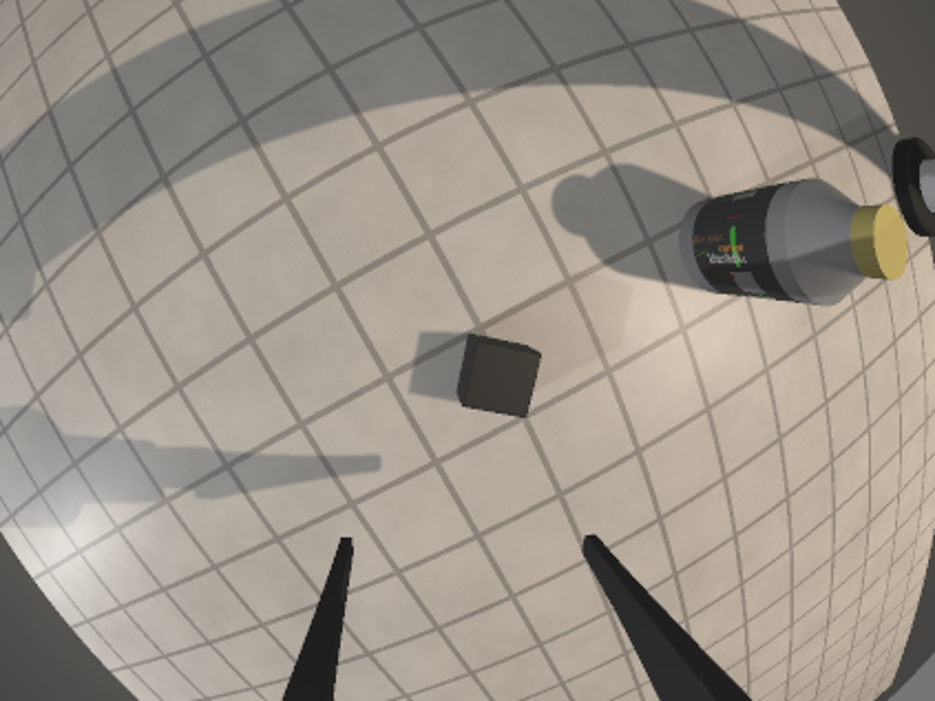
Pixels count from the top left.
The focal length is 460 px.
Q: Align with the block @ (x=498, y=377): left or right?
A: Right.
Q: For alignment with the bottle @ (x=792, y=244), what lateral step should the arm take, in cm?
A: Right 13.7 centimetres.
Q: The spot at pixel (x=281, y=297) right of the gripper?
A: Nope.
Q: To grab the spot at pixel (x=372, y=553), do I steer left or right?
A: Left.
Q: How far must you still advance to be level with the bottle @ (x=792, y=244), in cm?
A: 0.6 centimetres.
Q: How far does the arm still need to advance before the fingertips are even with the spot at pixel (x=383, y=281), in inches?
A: 4.2 inches.
